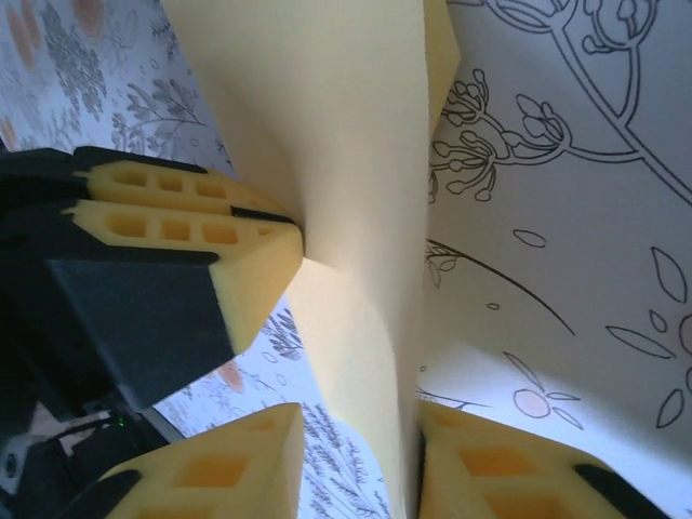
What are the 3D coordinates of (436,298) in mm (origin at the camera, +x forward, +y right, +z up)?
(111, 23, -10)

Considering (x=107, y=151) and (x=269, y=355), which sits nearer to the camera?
(x=107, y=151)

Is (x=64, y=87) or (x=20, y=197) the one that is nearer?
(x=20, y=197)

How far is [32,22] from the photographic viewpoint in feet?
0.861

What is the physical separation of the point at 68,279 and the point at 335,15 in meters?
0.084

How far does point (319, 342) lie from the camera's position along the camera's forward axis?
0.153 meters

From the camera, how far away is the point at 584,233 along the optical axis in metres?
0.079

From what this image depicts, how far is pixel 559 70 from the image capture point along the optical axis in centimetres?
7.3

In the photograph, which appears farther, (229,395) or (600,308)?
(229,395)

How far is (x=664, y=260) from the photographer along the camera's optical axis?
72 mm

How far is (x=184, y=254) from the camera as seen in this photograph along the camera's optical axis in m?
0.103

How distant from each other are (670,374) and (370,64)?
87 mm

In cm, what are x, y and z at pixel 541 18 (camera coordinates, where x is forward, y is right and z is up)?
(7.2, 3.3, 4.2)

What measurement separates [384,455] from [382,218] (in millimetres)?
92

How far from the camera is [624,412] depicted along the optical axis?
0.086 m

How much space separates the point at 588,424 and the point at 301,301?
0.094 meters

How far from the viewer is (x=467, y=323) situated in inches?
4.18

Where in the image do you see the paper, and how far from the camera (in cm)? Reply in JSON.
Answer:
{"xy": [324, 130], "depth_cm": 11.3}
